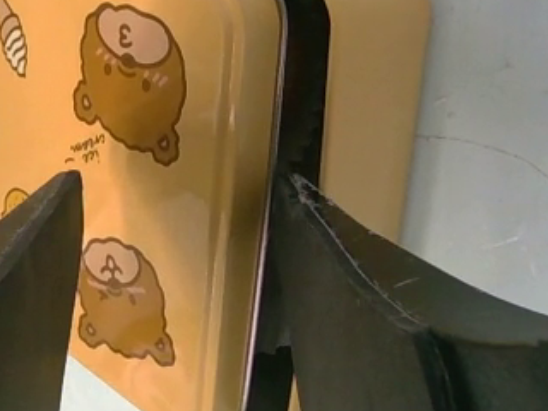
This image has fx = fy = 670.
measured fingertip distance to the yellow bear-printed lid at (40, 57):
2 in
